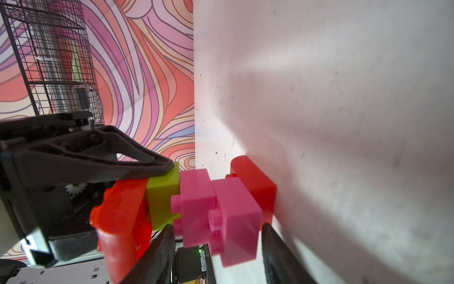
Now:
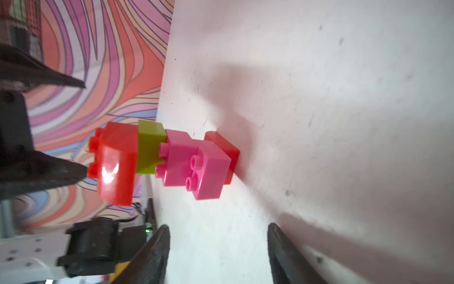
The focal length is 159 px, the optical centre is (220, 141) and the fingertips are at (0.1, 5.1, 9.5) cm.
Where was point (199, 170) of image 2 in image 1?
[221, 230]
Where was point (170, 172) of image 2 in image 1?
[188, 230]
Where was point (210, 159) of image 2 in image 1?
[229, 217]
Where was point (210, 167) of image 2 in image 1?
[232, 228]
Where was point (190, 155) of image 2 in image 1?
[207, 209]
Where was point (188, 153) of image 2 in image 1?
[206, 205]
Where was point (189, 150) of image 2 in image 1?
[205, 202]
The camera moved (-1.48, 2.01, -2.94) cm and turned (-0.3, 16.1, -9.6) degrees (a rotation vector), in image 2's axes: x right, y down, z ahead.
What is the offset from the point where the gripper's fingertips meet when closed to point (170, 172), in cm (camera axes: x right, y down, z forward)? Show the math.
In image 1: (188, 230)
Lens distortion: small
Without the rotation = (188, 230) rotated by (0.3, -16.1, 9.6) degrees = (121, 228)
Shift in y = 228 - 172 = 56 px
Pixels from centre = 228 - 141 = 87 px
Depth = (focal length * move down - pixels from centre * move ahead) / shift = (159 * 2.01 - 87 * (-2.94)) / 56 = (319.59 - (-255.78)) / 56 = 575.37 / 56 = 10.3 cm
Right of the camera ≈ -3.2 cm
Down from the camera ≈ 1.8 cm
From the fingertips = (right, down, depth) - fingertips = (-3.2, 1.8, 10.3) - (0.1, 5.1, 9.5) = (-3.3, -3.3, 0.8) cm
Between the fingers? no
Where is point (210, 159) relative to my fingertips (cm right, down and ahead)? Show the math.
In image 1: (229, 217)
Lens distortion: small
Without the rotation = (229, 217) rotated by (0.3, -16.1, 9.6) degrees = (171, 215)
Shift in y = 215 - 159 = 56 px
Pixels from centre = 215 - 141 = 74 px
Depth = (focal length * move down - pixels from centre * move ahead) / shift = (159 * 2.01 - 74 * (-2.94)) / 56 = (319.59 - (-217.56)) / 56 = 537.15 / 56 = 9.6 cm
Right of the camera = (x - centre x) * depth / focal length = (210 - 220) * 9.6 / 159 = -0.6 cm
Down from the camera = (y - centre y) * depth / focal length = (159 - 141) * 9.6 / 159 = 1.1 cm
From the fingertips = (right, down, depth) - fingertips = (-0.6, 1.1, 9.6) - (0.1, 5.1, 9.5) = (-0.7, -4.0, 0.1) cm
Between the fingers? no
